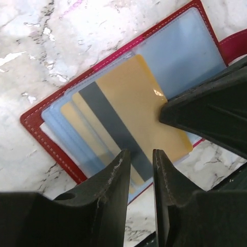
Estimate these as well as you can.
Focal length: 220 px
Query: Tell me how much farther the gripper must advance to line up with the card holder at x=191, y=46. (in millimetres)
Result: 82 mm.
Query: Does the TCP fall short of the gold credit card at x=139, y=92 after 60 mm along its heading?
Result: No.
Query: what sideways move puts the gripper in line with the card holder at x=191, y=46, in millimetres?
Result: 38 mm to the right.
